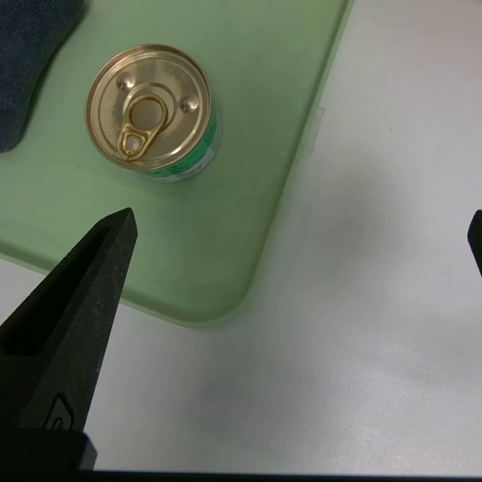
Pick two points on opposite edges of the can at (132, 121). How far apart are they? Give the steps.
Physical span ≈ 6.4 cm
Endpoints: (90, 136), (211, 95)
Span in the image = sqrt((211 - 90)^2 + (136 - 95)^2) = 128 px
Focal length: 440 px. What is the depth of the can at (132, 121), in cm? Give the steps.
Depth = focal length * physical span / span in the image = 440 * 6.4 / 128 = 22.0 cm
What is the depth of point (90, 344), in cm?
9.0
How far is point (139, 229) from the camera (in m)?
0.25
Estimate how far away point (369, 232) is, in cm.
23.7
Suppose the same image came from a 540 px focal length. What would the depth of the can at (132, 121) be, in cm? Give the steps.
Depth = focal length * physical span / span in the image = 540 * 6.4 / 128 = 27.0 cm
